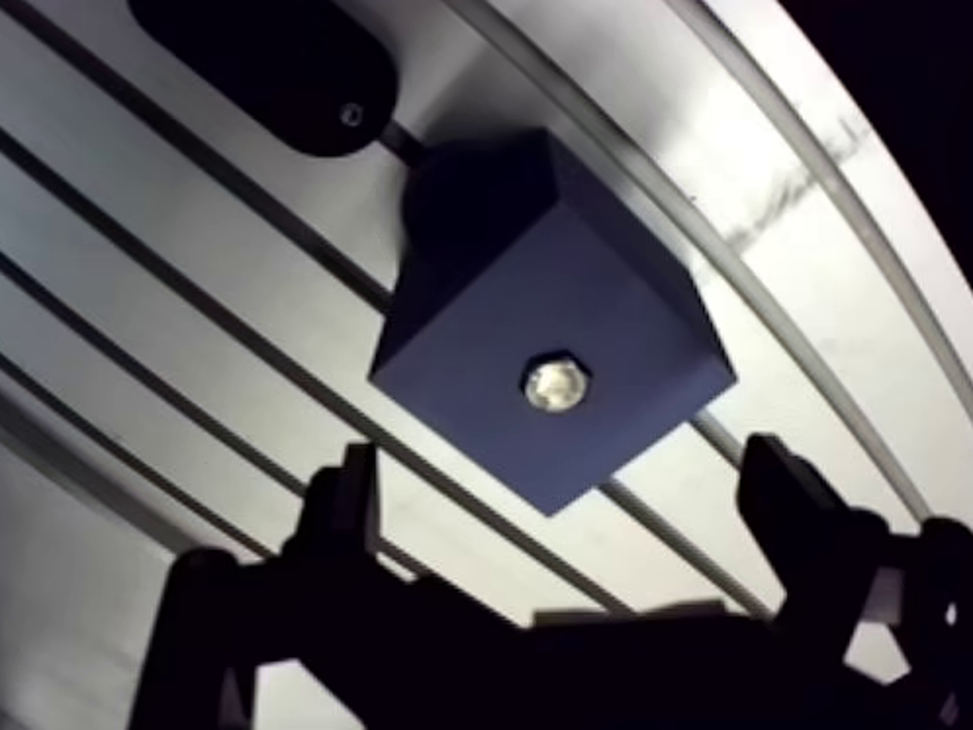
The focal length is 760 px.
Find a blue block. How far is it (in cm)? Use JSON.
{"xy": [537, 273], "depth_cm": 18.7}
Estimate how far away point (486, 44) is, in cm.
22.1
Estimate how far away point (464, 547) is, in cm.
34.2
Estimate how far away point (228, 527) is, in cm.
35.8
